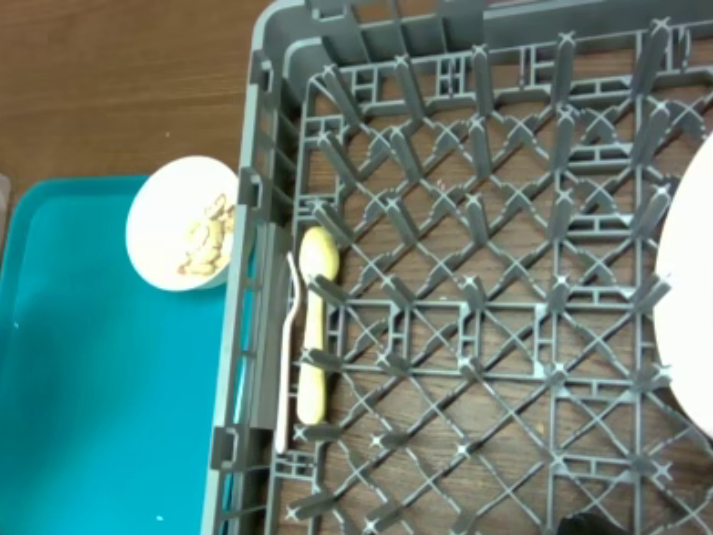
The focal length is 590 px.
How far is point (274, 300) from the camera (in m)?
0.46
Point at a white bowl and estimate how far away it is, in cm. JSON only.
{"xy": [194, 179], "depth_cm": 54.6}
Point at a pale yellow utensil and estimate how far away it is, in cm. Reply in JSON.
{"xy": [323, 256], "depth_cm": 46.7}
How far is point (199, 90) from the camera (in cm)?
59.3
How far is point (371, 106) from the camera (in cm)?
48.8
